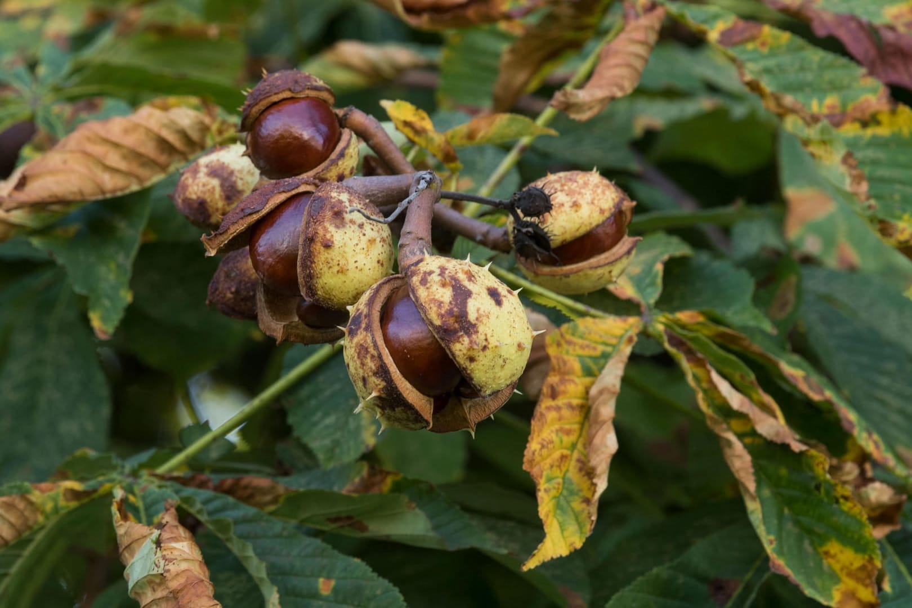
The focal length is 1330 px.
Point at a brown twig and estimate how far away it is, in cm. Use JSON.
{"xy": [405, 167], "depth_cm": 40.3}
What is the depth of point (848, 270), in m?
0.619
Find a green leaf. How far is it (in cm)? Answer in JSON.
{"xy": [387, 515], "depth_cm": 44.2}
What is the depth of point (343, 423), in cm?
48.2
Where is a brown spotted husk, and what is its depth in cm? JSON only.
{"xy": [456, 329], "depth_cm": 34.7}
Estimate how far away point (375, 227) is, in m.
0.369
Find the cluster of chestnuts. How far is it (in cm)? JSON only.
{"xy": [360, 242], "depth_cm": 36.5}
